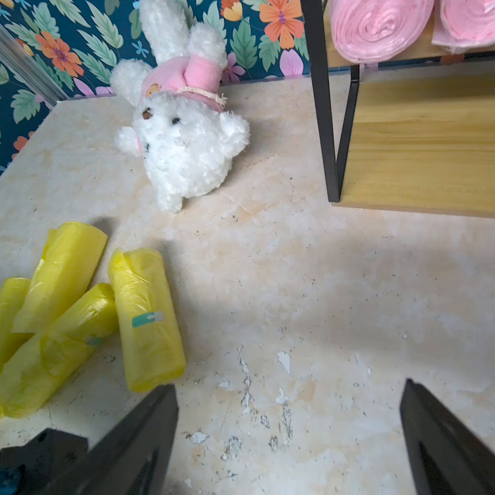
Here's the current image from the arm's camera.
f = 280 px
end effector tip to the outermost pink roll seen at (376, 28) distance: 165 mm
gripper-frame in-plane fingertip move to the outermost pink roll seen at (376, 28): right by 43 mm, then up by 115 mm
